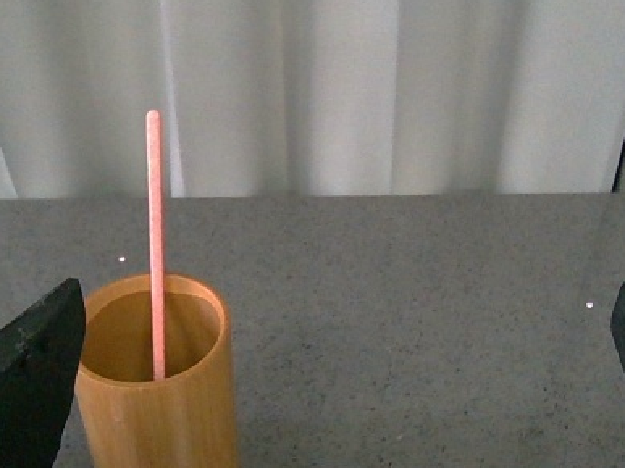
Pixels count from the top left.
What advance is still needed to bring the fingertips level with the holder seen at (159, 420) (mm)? About 118 millimetres, forward only.
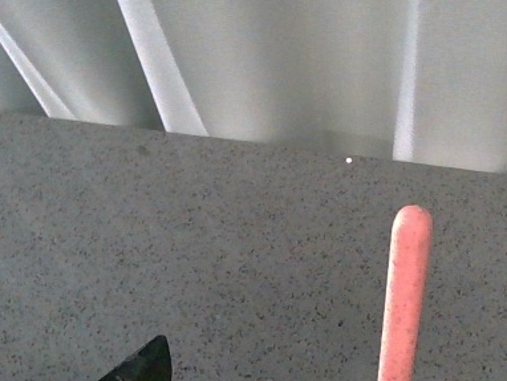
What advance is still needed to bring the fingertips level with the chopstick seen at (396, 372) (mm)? About 5 millimetres, forward only.
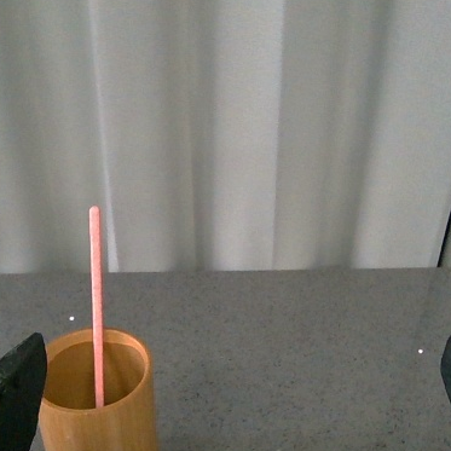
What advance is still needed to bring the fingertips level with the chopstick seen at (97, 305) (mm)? About 191 millimetres, forward only.
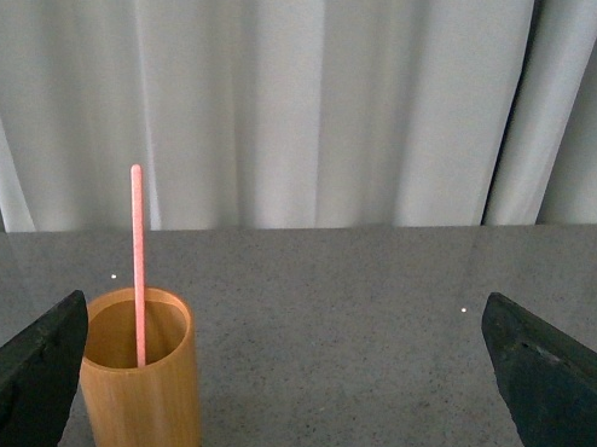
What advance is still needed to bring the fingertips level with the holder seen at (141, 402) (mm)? About 117 millimetres, forward only.
